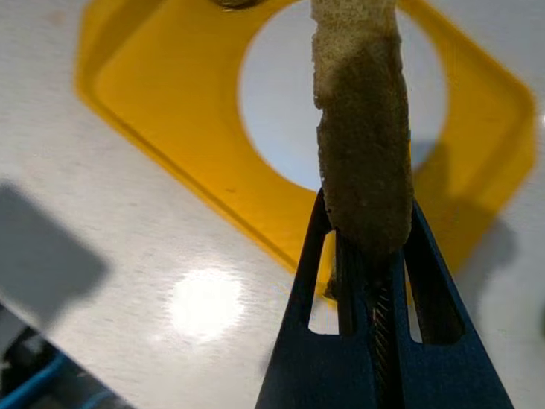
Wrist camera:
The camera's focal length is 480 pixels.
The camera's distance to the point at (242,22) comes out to 51.7 centimeters.
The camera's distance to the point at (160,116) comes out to 51.5 centimeters.
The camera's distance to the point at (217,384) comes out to 46.9 centimeters.
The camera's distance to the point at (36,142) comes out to 49.0 centimeters.
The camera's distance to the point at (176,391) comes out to 47.0 centimeters.
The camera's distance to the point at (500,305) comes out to 46.7 centimeters.
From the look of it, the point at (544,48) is 50.9 centimeters from the camera.
